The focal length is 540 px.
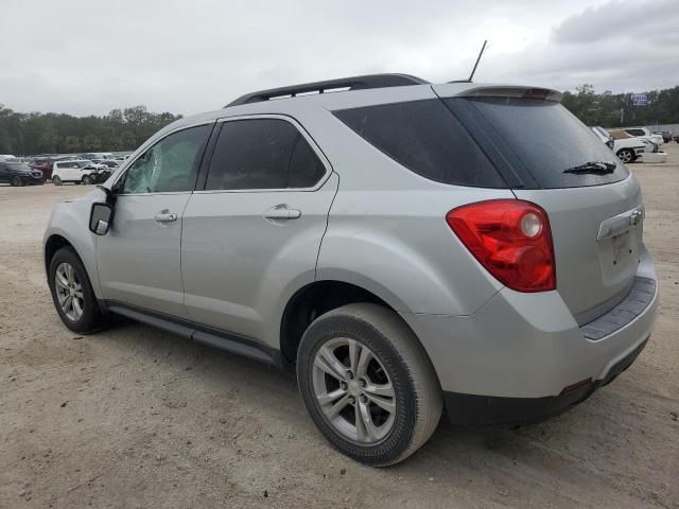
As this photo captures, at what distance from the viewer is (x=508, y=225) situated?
2100mm

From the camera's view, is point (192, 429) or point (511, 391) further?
point (192, 429)

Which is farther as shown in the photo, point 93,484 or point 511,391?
point 93,484

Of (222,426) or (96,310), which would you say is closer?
(222,426)

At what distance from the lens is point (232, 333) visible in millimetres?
3188

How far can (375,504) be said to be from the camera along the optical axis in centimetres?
235

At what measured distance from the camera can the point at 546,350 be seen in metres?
2.07

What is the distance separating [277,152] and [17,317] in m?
3.70

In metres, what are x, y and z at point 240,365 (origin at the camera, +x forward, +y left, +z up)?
(3.87, 0.71, -0.80)

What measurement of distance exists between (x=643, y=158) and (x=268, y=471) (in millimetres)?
28134

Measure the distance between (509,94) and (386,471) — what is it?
1.89 metres

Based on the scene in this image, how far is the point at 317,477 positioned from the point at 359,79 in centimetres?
203

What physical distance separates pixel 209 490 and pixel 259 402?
85 cm

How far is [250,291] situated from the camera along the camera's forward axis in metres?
2.95

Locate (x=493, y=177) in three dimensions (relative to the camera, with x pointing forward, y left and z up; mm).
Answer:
(2189, -627, 313)

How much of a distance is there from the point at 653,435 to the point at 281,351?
1.97 m

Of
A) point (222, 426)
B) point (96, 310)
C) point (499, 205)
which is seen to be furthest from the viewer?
point (96, 310)

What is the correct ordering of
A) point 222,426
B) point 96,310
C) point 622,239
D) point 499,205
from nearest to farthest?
point 499,205
point 622,239
point 222,426
point 96,310

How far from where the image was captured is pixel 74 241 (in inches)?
169

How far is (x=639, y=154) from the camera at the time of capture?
87.2 ft

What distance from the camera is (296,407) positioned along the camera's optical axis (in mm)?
3221

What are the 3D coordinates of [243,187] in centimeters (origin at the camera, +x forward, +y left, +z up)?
(308, 55, 39)

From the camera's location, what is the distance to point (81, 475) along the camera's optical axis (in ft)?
8.60
